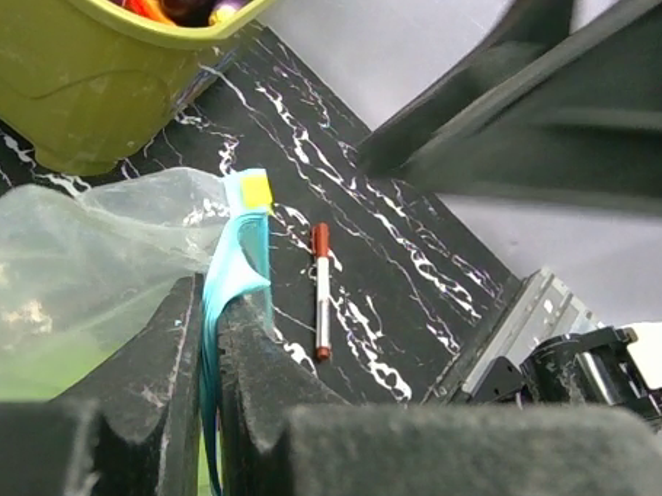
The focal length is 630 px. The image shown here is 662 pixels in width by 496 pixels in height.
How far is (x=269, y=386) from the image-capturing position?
0.09m

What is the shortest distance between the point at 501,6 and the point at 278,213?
335 millimetres

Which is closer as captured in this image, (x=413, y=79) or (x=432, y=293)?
(x=432, y=293)

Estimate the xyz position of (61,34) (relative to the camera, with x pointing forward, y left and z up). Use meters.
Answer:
(0.359, 0.164, 0.132)

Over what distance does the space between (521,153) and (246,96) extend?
52.8 cm

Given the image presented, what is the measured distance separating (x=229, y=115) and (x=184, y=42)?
0.26 metres

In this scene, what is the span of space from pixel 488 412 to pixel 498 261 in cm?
74.7

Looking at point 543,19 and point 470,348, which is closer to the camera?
point 543,19

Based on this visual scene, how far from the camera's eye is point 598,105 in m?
0.17

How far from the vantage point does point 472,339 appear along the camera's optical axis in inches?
25.49

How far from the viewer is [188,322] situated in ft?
0.37

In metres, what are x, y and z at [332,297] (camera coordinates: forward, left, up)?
(0.565, 0.001, -0.043)

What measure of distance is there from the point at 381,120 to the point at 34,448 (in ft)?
2.56

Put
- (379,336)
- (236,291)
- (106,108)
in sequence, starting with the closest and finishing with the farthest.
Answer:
(236,291) → (106,108) → (379,336)

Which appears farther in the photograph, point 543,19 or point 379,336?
point 379,336

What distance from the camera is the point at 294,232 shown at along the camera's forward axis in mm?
587

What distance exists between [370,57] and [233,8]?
11.07 inches

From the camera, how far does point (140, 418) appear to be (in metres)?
0.07

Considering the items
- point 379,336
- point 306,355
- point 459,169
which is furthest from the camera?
point 379,336

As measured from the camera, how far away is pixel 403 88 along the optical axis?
0.78m

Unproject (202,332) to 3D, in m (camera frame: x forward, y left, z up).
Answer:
(0.123, 0.025, -0.017)

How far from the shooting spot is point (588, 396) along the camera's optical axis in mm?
467

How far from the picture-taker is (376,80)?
79.0 cm
